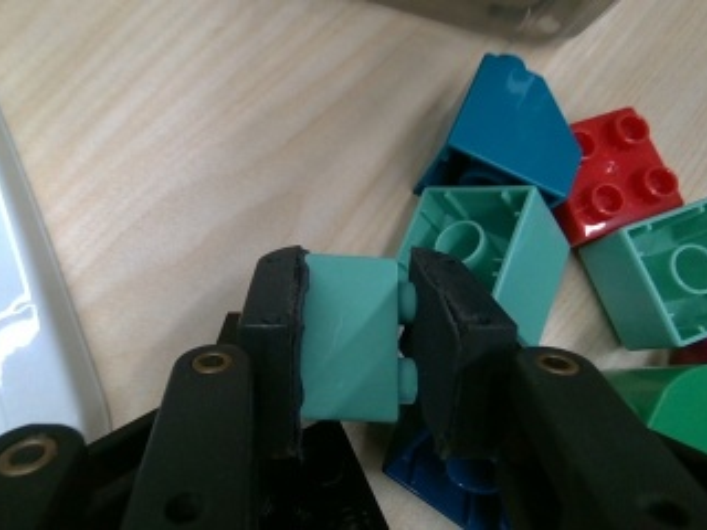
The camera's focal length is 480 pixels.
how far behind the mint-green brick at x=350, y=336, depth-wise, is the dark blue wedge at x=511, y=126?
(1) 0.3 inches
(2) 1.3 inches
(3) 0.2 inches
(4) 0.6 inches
2
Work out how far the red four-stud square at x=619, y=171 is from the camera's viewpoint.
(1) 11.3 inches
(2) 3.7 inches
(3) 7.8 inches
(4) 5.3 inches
4
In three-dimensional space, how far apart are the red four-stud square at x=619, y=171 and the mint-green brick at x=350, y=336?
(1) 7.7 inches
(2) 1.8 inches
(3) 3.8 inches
3
